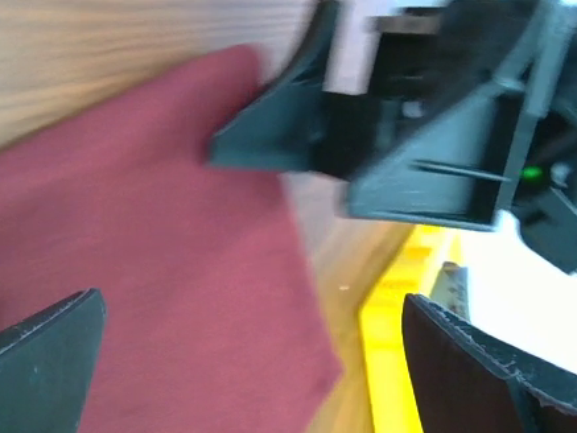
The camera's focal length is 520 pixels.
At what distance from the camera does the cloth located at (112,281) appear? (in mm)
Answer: approximately 204 millimetres
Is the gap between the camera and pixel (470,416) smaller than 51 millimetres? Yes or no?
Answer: no
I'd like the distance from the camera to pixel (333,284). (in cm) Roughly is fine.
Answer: approximately 44 centimetres
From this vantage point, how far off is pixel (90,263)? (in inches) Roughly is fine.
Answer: approximately 8 inches
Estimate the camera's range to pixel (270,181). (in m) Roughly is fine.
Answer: approximately 0.33 metres
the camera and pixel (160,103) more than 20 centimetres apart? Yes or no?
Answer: yes
